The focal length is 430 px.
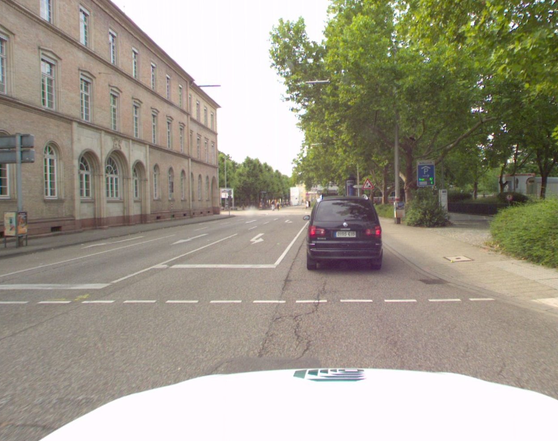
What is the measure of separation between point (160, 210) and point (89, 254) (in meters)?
21.0

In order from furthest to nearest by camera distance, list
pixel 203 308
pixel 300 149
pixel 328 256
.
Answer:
1. pixel 300 149
2. pixel 328 256
3. pixel 203 308

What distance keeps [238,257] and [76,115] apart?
636 inches

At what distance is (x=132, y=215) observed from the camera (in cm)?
3041

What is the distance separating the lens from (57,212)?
22.4m

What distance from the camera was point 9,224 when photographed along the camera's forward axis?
17.0 meters

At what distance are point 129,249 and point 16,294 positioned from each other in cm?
736

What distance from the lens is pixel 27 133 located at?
802 inches

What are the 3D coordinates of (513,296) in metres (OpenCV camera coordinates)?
(3.89, 1.24, 6.82)

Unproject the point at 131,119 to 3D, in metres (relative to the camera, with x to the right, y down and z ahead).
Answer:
(-9.89, -6.90, 30.65)

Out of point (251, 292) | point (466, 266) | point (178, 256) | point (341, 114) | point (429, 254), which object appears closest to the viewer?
point (251, 292)

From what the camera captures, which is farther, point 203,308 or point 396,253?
point 396,253

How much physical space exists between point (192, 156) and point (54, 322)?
4027 centimetres

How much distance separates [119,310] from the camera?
22.4 feet

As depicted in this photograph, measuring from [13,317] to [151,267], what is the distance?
14.5 feet

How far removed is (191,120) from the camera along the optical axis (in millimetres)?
45106

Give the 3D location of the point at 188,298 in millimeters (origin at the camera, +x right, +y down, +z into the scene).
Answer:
(-1469, 1287, 7537)

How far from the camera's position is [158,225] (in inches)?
1235

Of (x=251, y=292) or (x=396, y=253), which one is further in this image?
(x=396, y=253)

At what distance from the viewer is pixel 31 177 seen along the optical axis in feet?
67.5

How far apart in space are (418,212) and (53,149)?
18590 mm

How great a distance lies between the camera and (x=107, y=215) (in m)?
27.9

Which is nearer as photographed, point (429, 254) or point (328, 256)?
point (328, 256)
